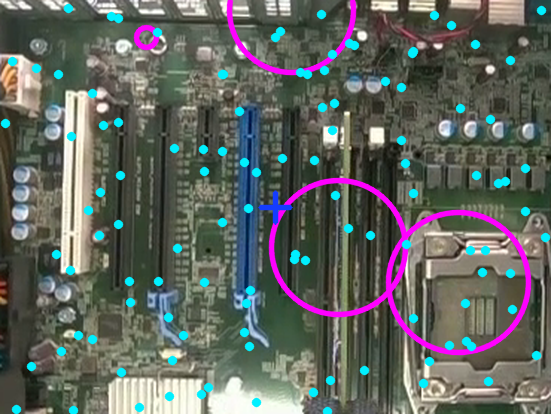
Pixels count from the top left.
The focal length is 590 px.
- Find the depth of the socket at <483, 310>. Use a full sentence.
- From the lens, the socket at <483, 310> is about 0.285 metres away.
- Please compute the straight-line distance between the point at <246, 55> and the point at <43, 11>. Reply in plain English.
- Straight-line distance, the point at <246, 55> to the point at <43, 11>: 0.098 metres.
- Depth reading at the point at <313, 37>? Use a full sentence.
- The photo places the point at <313, 37> at a depth of 0.292 metres.
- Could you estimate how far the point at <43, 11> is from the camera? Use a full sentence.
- From the look of it, the point at <43, 11> is 0.286 metres from the camera.
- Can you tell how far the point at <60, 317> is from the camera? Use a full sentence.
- The estimated depth of the point at <60, 317> from the camera is 0.293 metres.
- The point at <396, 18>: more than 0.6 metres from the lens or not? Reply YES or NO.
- NO
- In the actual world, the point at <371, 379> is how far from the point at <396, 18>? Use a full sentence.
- A straight line from the point at <371, 379> to the point at <396, 18> would be 0.179 metres long.
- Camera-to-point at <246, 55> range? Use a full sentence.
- The range from the camera to the point at <246, 55> is 0.293 metres.
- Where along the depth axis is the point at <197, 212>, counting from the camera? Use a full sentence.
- The camera depth at the point at <197, 212> is 0.293 metres.
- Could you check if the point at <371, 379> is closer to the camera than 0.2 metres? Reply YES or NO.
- NO
